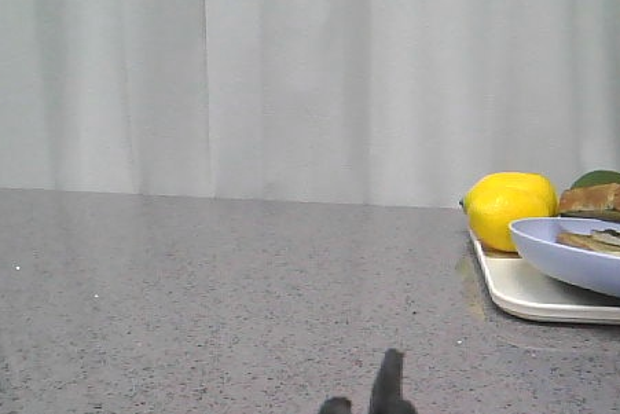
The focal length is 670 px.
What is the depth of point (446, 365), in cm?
38.5
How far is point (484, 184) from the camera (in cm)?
62.7
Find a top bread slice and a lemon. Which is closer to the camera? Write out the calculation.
Top bread slice: pixel (613, 201), depth ≈ 45.5 cm
Lemon: pixel (498, 204), depth ≈ 57.4 cm
Compare the depths: 45.5 < 57.4
Closer to the camera: top bread slice
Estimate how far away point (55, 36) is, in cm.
72.8
